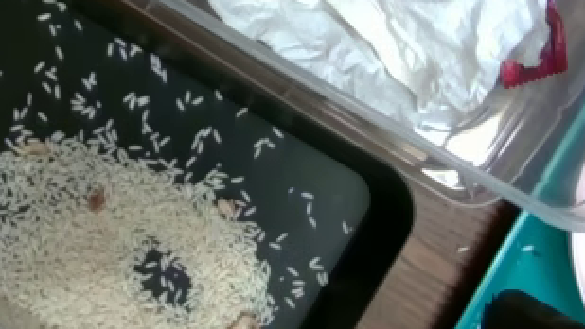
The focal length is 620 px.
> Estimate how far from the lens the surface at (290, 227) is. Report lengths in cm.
The depth is 32.7cm.
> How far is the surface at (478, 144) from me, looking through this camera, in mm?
It's roughly 328mm from the lens.
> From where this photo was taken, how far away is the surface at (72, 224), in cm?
Maybe 31.3cm.
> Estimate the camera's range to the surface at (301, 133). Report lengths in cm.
Depth: 32.2cm.
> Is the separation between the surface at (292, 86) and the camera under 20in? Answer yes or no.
yes
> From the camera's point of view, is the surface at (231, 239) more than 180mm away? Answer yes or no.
yes
